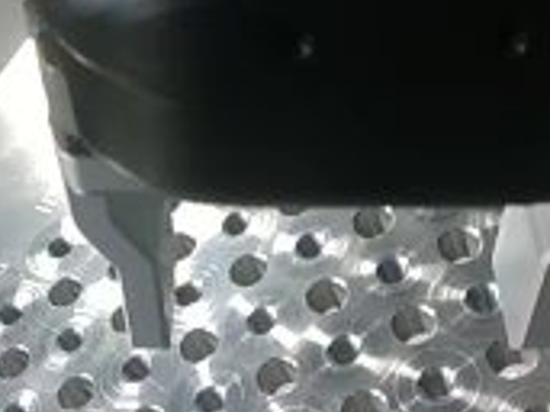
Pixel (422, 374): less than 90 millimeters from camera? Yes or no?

No

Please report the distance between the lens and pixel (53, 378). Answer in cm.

20.7 centimeters

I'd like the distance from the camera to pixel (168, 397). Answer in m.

0.194 meters

